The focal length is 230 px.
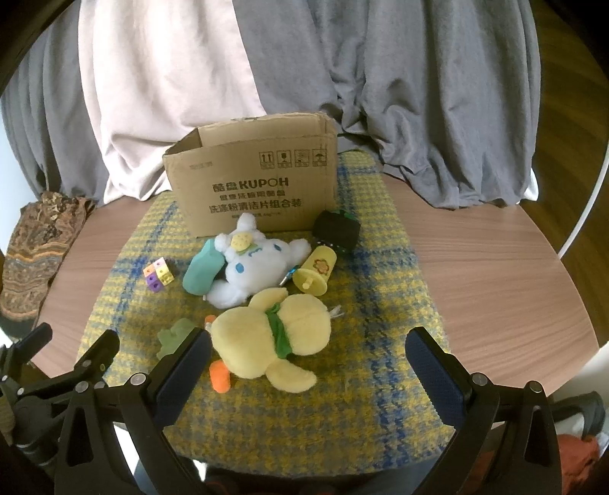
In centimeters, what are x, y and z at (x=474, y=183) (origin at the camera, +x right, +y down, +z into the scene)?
(32.2, -15.0, 35.4)

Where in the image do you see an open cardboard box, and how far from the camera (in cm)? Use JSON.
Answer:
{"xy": [255, 183], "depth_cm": 28.5}

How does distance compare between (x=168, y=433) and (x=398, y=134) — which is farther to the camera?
(x=398, y=134)

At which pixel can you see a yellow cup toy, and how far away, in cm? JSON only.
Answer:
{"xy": [316, 270], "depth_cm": 26.1}

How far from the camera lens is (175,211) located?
421 millimetres

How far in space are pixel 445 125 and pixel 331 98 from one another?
236 millimetres

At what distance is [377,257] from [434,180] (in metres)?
0.256

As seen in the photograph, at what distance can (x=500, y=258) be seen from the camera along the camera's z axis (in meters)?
0.313

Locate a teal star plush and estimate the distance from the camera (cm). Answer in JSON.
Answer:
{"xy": [202, 270], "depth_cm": 25.6}

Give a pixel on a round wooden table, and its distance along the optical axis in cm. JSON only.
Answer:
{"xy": [495, 267], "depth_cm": 30.1}

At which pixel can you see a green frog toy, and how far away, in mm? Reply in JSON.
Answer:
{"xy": [175, 335], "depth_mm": 214}

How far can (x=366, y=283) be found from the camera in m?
0.288

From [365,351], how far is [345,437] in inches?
3.67

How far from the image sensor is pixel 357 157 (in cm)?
54.4

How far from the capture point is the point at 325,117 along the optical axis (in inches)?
12.72

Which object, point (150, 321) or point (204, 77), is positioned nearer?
point (150, 321)

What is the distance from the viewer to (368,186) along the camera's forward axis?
0.443 metres

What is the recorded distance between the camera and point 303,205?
0.313 meters

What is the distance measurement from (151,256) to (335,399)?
0.355 metres

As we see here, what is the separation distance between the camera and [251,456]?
0.521 feet

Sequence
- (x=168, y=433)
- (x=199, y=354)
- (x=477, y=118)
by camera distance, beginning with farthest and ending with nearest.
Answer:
(x=477, y=118), (x=168, y=433), (x=199, y=354)

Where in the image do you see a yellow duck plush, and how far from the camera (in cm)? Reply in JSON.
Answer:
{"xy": [274, 335], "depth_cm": 19.8}

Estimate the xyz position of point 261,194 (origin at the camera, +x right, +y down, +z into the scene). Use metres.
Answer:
(-0.061, -0.088, 0.298)
